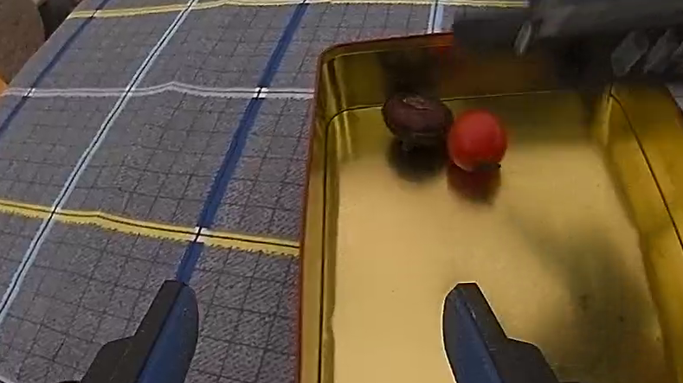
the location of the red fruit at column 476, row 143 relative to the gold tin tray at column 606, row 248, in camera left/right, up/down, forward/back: 5.9 centimetres to the left, 5.0 centimetres up and 3.0 centimetres forward
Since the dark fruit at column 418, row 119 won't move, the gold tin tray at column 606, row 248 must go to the left in the image to meet it.
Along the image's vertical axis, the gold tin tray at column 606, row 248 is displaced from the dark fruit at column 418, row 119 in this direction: down.
